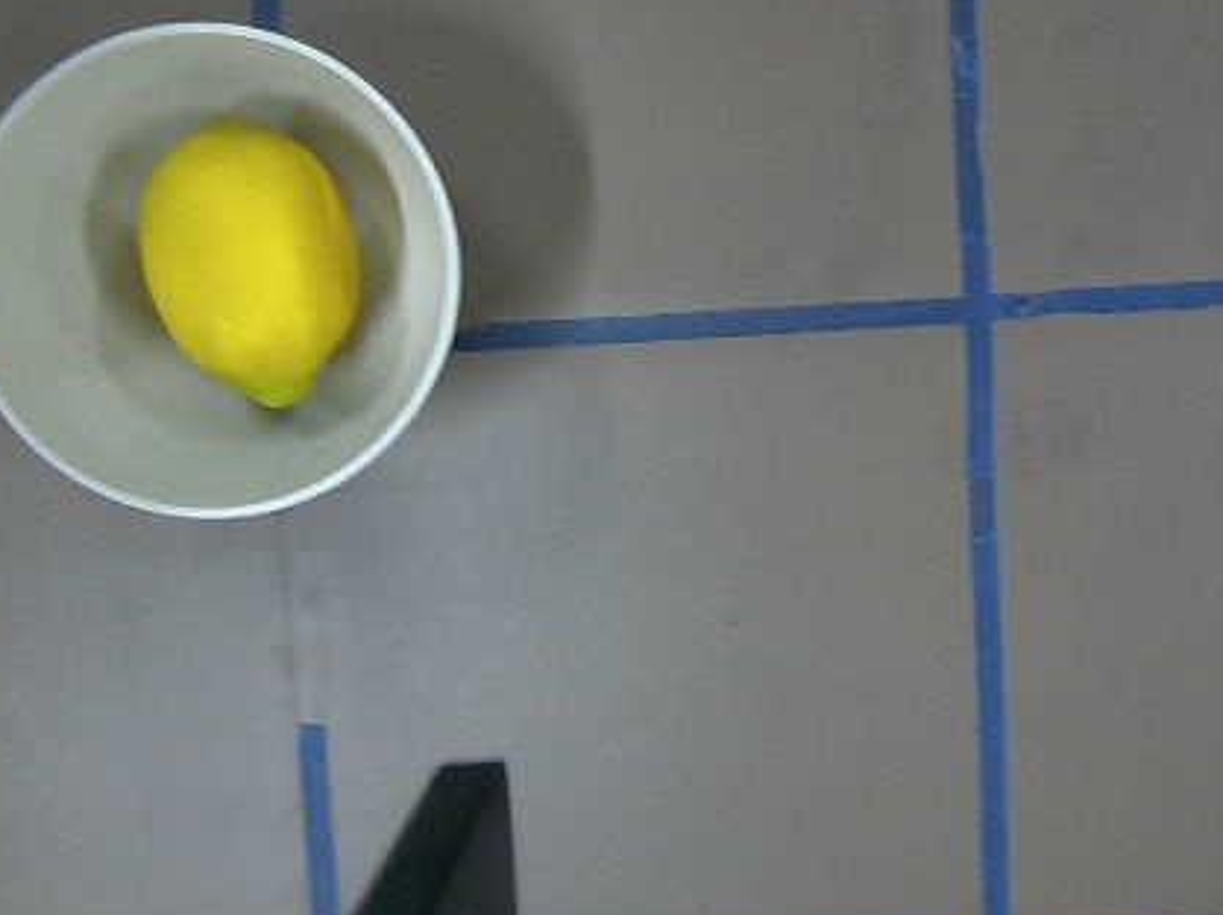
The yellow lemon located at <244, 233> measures 74 millimeters across.
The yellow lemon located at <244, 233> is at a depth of 423 millimeters.
